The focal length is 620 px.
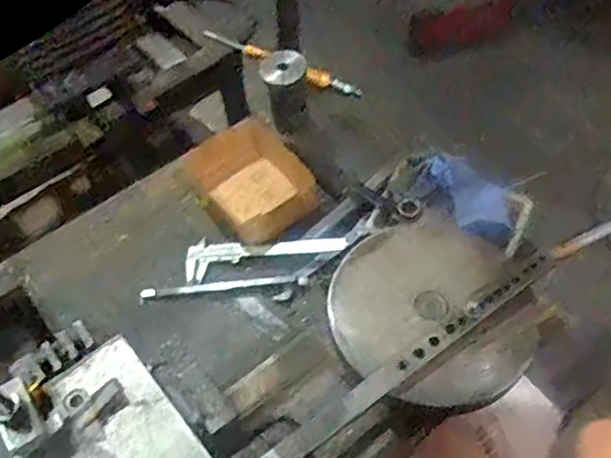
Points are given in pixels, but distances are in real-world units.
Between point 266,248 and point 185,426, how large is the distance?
339mm

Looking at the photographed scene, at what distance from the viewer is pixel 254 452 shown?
0.649m

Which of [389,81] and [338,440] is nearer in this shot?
[338,440]

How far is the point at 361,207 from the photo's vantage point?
78.8cm

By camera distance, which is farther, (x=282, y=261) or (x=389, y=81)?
(x=389, y=81)

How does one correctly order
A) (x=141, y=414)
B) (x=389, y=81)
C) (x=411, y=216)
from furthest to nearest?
(x=389, y=81) → (x=411, y=216) → (x=141, y=414)

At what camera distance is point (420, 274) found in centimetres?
59.5

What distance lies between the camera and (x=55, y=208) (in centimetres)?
99.7

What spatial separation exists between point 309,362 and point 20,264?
452 mm

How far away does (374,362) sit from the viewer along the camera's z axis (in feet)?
1.768

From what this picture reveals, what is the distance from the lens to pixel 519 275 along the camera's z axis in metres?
0.573

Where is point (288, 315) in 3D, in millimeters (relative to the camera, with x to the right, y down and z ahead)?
(-21, 105, 749)

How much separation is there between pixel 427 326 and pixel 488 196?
249mm

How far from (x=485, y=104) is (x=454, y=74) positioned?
2.55 inches

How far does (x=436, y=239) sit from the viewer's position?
0.631 meters

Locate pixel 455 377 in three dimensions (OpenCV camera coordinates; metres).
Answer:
(0.130, 0.129, 0.534)

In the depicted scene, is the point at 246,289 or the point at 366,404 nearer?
the point at 366,404

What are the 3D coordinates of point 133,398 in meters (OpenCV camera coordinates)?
(-0.134, 0.132, 0.479)

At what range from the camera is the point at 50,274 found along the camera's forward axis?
2.636 feet

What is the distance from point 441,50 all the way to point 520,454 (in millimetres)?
566

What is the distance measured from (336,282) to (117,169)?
58.5cm

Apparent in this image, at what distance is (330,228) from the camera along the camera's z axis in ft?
2.587

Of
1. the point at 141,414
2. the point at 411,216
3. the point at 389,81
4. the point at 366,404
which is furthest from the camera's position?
the point at 389,81
